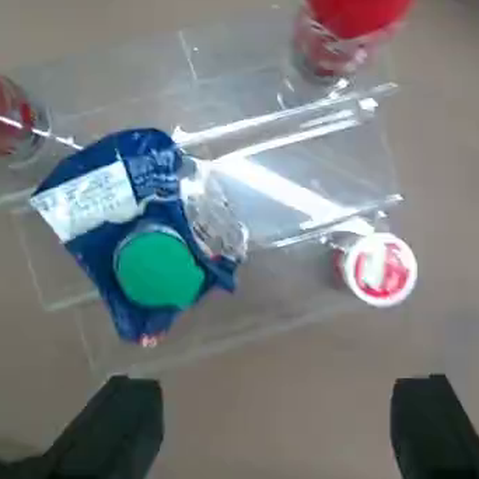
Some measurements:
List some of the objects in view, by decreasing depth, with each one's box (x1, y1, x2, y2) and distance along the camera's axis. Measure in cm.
1. clear plastic tray: [73, 214, 384, 375]; 51.8 cm
2. clear plastic tray: [14, 80, 402, 311]; 43.1 cm
3. blue snack bag: [31, 129, 248, 346]; 22.3 cm

